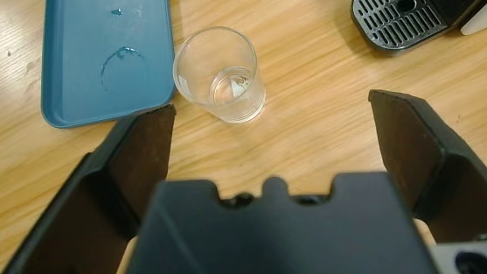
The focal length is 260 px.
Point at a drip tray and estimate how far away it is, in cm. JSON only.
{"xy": [394, 15], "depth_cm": 26.7}
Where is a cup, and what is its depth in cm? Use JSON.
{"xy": [216, 75], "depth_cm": 30.3}
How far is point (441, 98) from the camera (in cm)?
27.0
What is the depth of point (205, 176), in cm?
28.1
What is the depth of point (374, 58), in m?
0.287
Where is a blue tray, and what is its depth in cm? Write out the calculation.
Pixel: (107, 50)
Edge pixels: (44, 40), (171, 26)
Size in pixels = sqrt((171 - 44)^2 + (40 - 26)^2) = 128 px
Real size ≈ 16.8 cm
Distance = focal length * real size / size in pixels = 260 * 16.8 / 128 = 34.1 cm
